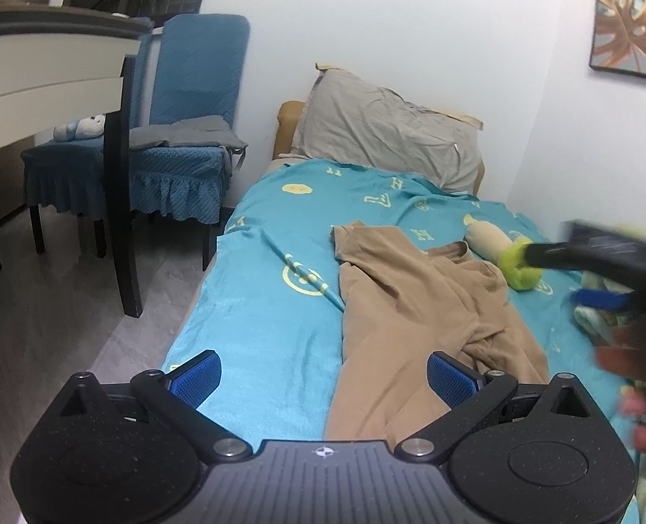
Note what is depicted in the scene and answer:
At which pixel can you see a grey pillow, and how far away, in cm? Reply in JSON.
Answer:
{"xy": [386, 128], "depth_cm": 99.8}

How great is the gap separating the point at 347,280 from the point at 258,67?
108.6 centimetres

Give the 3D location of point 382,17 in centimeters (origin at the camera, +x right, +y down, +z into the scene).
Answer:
(23.1, -96.7, 96.9)

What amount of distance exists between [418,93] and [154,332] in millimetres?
1261

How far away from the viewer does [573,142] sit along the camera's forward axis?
91.6 cm

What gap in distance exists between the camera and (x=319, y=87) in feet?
3.256

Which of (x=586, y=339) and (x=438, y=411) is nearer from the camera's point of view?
(x=438, y=411)

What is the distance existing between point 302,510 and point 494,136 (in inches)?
59.48

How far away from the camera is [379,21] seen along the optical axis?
3.210 ft

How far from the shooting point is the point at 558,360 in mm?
393

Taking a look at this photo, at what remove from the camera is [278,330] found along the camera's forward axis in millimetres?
333

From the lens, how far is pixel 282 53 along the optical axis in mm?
1051

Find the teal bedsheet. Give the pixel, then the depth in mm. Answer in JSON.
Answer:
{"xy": [270, 321], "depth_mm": 344}

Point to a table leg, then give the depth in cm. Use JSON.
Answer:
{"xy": [124, 210], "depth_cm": 65.7}

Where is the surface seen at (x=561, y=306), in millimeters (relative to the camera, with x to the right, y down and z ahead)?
(515, 89, 544)

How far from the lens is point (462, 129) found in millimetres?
1069

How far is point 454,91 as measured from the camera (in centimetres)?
110.8

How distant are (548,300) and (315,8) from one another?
4.110 feet

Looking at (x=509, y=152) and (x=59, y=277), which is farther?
(x=509, y=152)

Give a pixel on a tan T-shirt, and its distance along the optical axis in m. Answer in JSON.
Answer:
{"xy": [412, 304], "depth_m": 0.370}

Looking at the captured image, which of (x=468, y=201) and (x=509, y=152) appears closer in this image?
(x=468, y=201)
